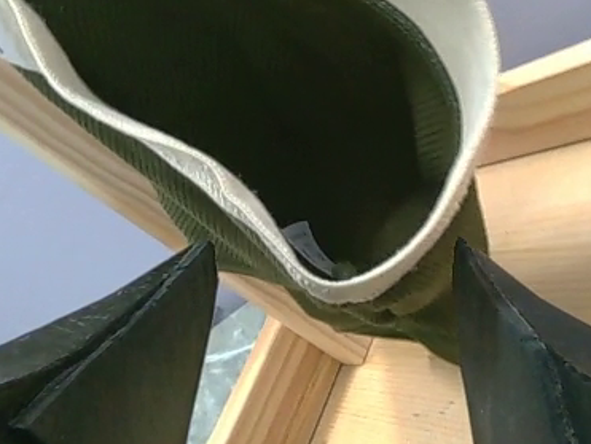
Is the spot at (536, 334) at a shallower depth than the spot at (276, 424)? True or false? True.
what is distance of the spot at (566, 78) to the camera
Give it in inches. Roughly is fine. 11
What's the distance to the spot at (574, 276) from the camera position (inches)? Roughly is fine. 10
